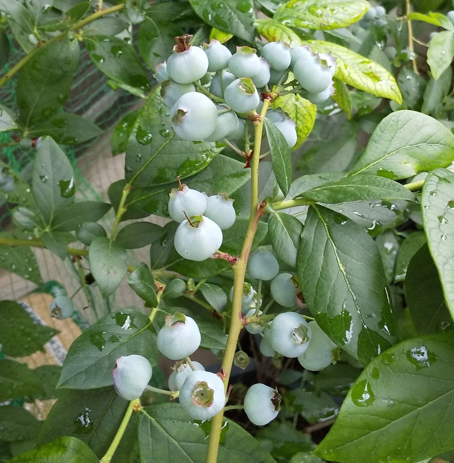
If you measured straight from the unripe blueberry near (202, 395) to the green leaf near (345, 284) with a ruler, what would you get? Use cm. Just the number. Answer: 5.8
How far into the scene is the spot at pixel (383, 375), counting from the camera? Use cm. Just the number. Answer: 19.7
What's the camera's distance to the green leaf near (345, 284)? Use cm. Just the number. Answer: 20.2
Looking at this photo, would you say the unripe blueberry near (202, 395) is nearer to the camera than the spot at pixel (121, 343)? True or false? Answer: true
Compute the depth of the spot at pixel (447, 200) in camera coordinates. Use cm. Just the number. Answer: 19.4
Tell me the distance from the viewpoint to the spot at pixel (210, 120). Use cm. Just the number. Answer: 19.1
